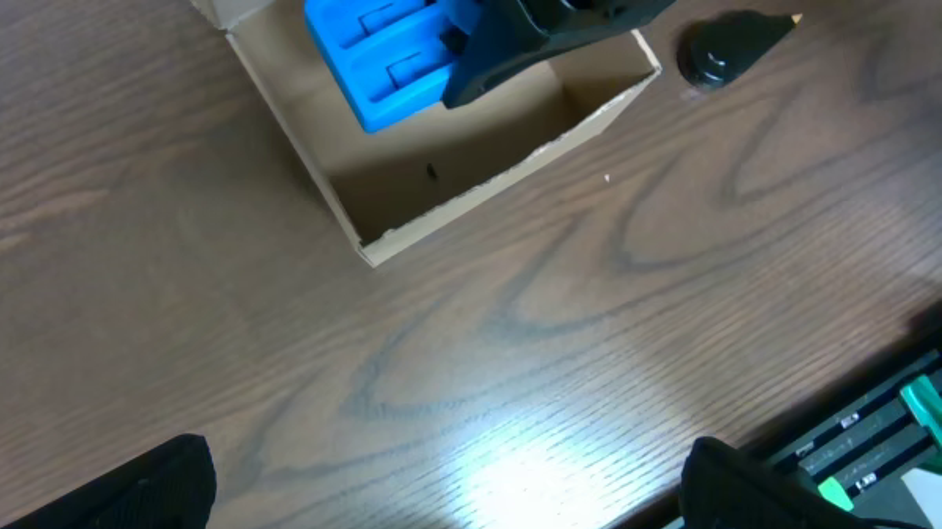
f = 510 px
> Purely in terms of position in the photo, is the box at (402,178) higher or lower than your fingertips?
higher
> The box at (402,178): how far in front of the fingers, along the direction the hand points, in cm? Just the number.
28.9
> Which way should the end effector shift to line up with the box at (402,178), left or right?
left
